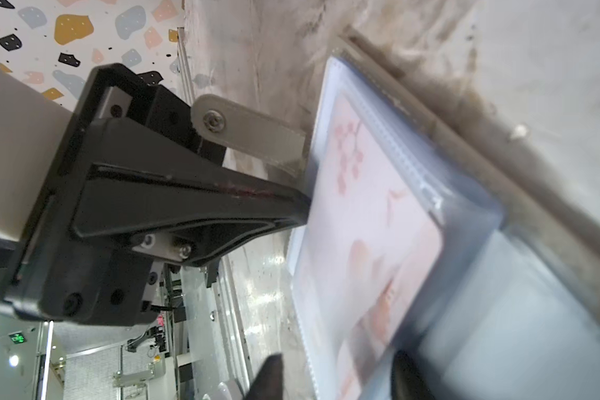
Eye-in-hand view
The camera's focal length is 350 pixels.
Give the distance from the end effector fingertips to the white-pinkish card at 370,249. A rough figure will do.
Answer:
About 3 centimeters from the white-pinkish card at 370,249.
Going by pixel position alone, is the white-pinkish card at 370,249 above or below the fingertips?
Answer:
In the photo, the white-pinkish card at 370,249 is above the fingertips.
